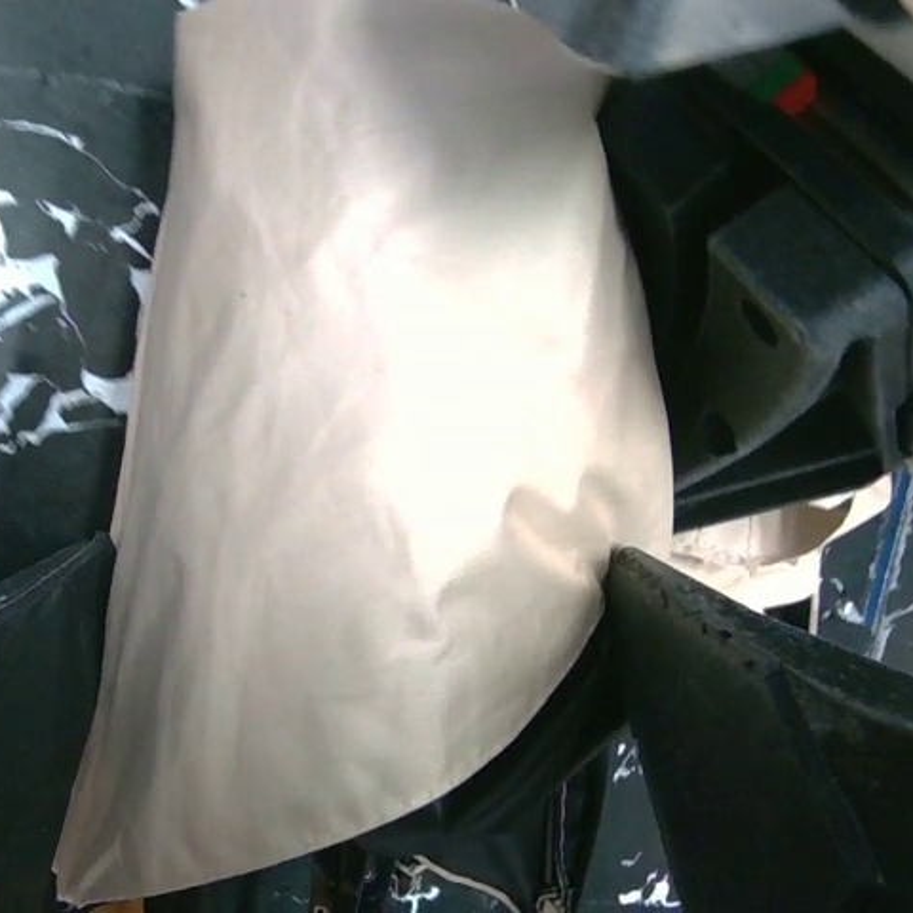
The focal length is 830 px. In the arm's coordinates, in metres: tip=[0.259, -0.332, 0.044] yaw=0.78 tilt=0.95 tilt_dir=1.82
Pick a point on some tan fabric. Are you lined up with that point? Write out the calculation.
Tan fabric: at (398, 465)
Where the gripper would land if lowered vertically: (356, 561)
Gap right in the picture ~ -0.016 m, ignoring height (the point only appears right of the landing spot because of the viewpoint)
Gap up in the picture ~ 0.022 m
Picture right, in the arm's axes = (cos(yaw), sin(yaw)) = (cos(0.78), sin(0.78)) = (0.711, 0.703)
Picture up, in the arm's axes = (-sin(yaw), cos(yaw)) = (-0.703, 0.711)
Move = gap right * picture right + gap up * picture up = -0.016 * (0.711, 0.703) + 0.022 * (-0.703, 0.711) = (-0.027, 0.004) m
Goal = tip + move = (0.259, -0.332) + (-0.027, 0.004) = (0.232, -0.328) m
Length of the move = sqrt((-0.027)**2 + 0.004**2) = 0.027 m
Lined up (within 0.02 m)? 0.027 >= 0.02, so no
